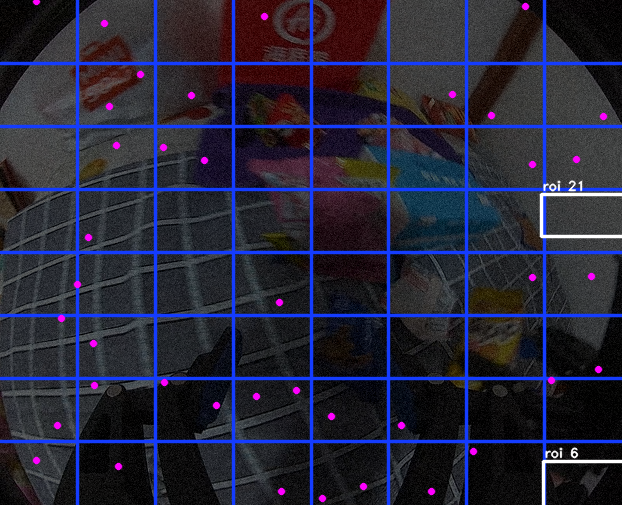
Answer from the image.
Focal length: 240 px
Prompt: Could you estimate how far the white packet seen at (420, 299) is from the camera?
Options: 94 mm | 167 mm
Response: 167 mm

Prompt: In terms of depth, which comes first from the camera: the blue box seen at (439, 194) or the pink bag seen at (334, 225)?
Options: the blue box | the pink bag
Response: the pink bag

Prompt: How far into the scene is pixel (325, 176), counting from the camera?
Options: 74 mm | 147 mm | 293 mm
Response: 147 mm

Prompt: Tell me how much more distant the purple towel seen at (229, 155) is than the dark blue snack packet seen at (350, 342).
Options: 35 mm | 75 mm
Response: 35 mm

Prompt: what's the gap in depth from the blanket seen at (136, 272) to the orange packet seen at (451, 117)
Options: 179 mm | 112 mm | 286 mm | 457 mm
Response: 286 mm

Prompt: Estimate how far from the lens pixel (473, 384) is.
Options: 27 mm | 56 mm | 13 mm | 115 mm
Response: 115 mm

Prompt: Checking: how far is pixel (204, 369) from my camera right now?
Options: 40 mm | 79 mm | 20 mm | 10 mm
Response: 79 mm

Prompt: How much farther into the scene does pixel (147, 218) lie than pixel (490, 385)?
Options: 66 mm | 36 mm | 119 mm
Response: 66 mm

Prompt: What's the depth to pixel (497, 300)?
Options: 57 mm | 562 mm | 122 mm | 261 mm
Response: 122 mm

